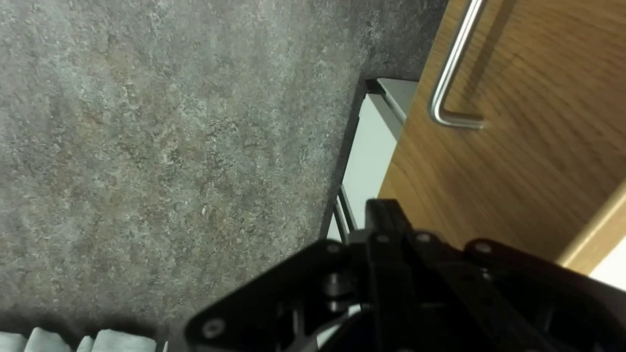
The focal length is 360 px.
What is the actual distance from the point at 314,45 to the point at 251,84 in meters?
0.20

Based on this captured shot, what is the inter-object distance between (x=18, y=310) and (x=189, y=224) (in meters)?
0.82

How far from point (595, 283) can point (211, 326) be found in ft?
0.34

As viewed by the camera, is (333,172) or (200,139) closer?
(200,139)

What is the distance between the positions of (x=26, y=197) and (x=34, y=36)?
516 millimetres

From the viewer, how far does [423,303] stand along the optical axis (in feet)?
0.33

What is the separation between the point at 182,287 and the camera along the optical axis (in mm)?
1410

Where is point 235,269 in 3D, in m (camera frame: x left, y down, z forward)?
(0.304, 0.357, 1.383)

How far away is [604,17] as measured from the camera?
0.396 feet

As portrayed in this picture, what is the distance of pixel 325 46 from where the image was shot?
36.68 inches

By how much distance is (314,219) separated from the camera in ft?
4.21

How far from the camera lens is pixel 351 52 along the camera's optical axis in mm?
950

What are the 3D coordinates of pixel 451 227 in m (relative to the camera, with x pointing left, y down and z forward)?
(-0.075, 0.028, 0.196)

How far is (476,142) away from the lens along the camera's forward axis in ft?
0.59

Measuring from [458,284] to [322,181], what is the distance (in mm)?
1091

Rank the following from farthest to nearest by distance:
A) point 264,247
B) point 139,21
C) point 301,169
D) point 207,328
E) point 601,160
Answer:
point 264,247 → point 301,169 → point 139,21 → point 601,160 → point 207,328

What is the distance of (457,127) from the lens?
18.0 centimetres

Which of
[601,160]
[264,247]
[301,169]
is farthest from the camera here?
[264,247]

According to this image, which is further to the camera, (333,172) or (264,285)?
(333,172)

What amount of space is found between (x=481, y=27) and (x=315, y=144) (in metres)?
0.93

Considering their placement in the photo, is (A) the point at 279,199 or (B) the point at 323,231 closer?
(A) the point at 279,199

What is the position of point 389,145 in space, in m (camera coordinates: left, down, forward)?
(-0.153, -0.063, 0.729)

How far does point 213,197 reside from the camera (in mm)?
1174
